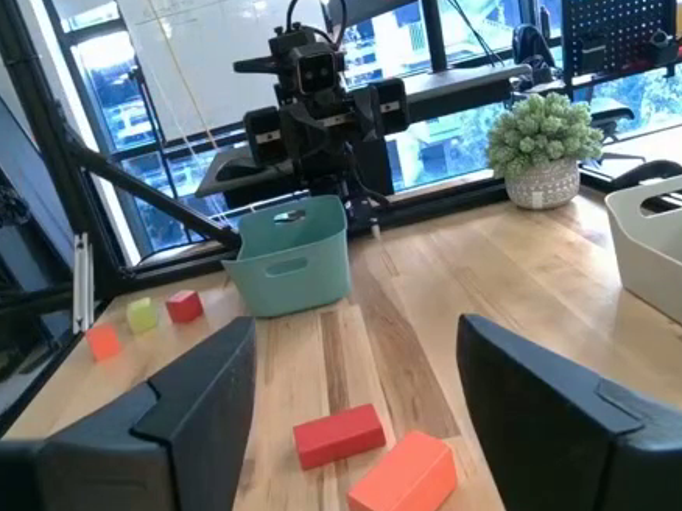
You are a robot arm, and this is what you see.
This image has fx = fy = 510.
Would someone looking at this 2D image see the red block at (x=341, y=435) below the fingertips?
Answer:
Yes.
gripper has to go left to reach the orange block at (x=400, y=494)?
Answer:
no
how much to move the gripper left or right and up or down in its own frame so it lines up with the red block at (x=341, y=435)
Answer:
The gripper should go 7 millimetres right and 182 millimetres down.
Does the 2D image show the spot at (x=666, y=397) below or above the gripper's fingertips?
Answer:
In the 2D image, the spot at (x=666, y=397) is below the gripper's fingertips.
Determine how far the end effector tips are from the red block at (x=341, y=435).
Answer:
I estimate 256 millimetres.
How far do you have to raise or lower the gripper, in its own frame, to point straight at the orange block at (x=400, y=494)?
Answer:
Go 161 millimetres down.
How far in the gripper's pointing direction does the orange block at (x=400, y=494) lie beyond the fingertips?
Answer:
109 millimetres forward.
